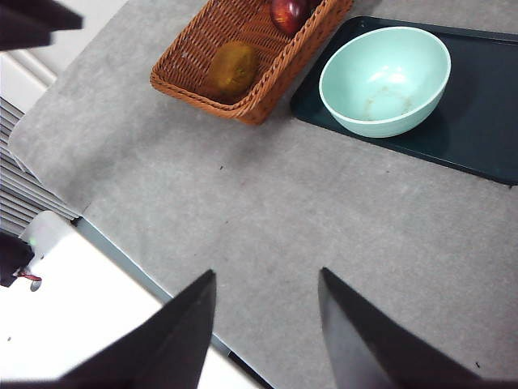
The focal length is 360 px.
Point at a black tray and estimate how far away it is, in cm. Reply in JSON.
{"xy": [486, 130], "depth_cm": 34.0}
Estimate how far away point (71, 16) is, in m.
0.299
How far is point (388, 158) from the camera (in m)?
0.372
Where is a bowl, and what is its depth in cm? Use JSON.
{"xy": [385, 81], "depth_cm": 40.2}
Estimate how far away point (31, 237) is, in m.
0.525
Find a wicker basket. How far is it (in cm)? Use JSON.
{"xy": [194, 57], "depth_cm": 52.2}
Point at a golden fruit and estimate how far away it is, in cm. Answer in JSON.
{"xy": [233, 69], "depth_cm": 44.8}
